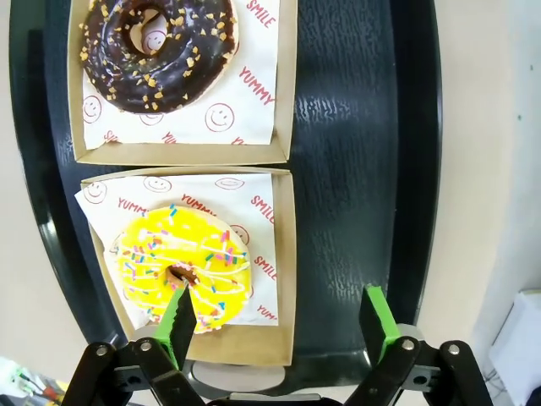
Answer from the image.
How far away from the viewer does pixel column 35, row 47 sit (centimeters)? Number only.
16.1
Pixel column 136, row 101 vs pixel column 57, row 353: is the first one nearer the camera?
Yes
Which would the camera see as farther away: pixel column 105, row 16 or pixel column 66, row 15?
pixel column 66, row 15
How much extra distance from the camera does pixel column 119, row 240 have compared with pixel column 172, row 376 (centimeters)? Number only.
10.1
